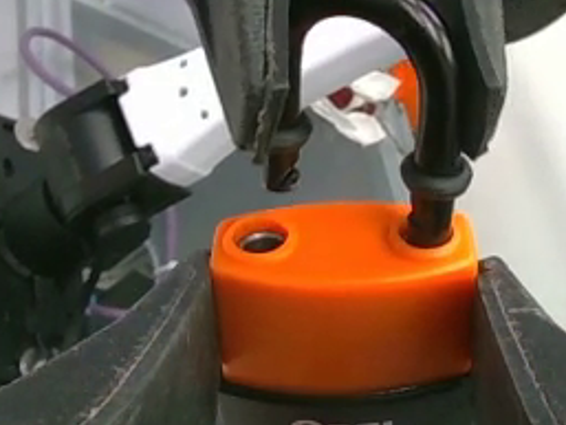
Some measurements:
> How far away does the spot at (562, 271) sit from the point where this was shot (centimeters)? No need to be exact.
Depth: 225 centimeters.
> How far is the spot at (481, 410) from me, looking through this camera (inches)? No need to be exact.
Approximately 5 inches.
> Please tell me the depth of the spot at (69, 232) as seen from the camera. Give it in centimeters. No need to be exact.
Around 54 centimeters.
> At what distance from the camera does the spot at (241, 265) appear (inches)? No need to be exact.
Looks like 5 inches.
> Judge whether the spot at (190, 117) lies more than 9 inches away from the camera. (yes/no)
Yes
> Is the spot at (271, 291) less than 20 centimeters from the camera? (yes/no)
Yes
